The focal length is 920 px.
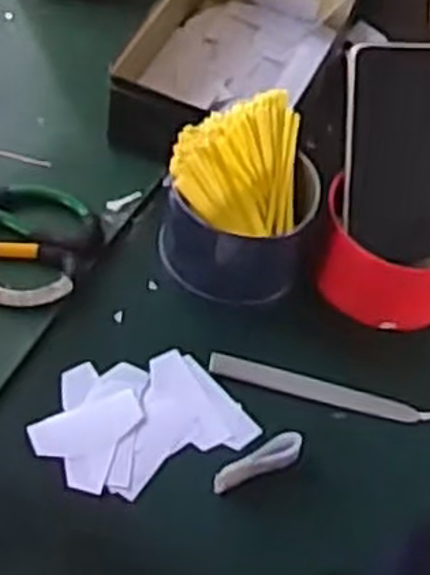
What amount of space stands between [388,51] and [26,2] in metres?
0.380

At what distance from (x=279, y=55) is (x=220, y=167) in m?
0.206

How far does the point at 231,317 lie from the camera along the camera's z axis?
2.096 feet

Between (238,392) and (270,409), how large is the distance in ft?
0.074

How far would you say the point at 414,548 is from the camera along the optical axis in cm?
53.4

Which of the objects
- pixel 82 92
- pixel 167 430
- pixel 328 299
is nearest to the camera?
pixel 167 430

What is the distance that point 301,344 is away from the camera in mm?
630

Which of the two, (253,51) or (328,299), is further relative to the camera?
(253,51)

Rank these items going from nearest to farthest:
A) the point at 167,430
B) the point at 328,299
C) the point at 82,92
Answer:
the point at 167,430
the point at 328,299
the point at 82,92

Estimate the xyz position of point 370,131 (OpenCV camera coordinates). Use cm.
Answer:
(10.3, -10.4, 62.1)

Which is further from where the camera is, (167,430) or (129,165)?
(129,165)

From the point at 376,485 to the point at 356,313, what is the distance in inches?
4.82

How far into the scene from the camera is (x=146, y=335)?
612 millimetres

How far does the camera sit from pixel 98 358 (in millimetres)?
596

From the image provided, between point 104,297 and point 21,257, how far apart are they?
0.067 meters

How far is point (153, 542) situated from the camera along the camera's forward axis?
1.744 feet

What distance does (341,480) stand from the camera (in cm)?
56.5

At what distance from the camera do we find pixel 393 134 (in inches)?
24.51

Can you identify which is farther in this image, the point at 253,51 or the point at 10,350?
the point at 253,51

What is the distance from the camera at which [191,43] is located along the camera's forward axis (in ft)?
2.575

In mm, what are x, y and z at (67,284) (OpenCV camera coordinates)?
(-100, -2, 616)

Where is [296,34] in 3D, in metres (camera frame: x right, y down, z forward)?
(0.070, -0.217, 0.786)

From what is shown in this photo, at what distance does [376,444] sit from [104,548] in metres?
0.177
